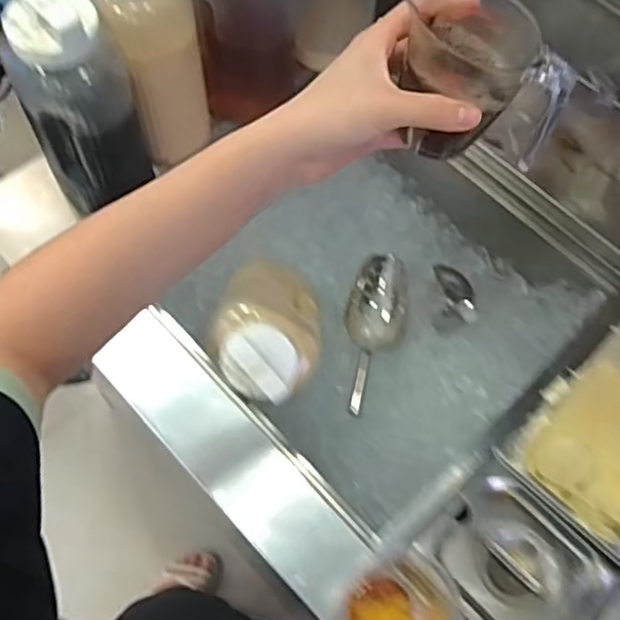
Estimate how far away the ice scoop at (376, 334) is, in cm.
96.3
